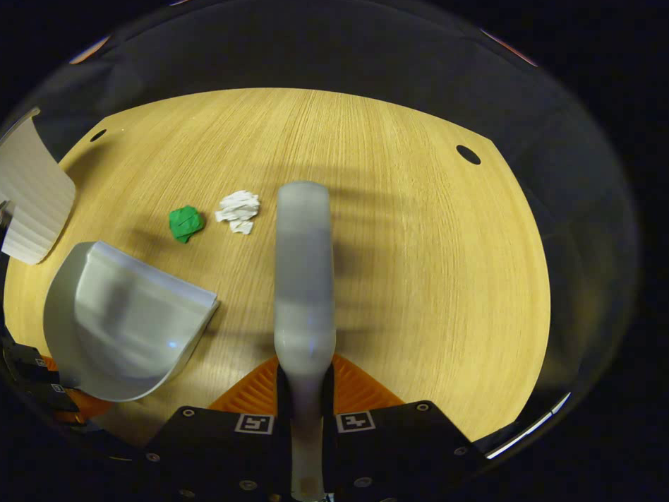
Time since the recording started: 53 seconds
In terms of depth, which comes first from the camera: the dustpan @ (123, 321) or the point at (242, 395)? The point at (242, 395).
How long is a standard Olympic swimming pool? 50 metres
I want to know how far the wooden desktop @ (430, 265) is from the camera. 22.9 cm.
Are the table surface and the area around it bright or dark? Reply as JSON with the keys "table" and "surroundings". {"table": "bright", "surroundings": "dark"}
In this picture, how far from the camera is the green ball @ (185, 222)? 19.0 cm.
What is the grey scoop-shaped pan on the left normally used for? Collecting swept-up dirt
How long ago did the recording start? 53 seconds
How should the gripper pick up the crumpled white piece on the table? Pinch it gently from both sides
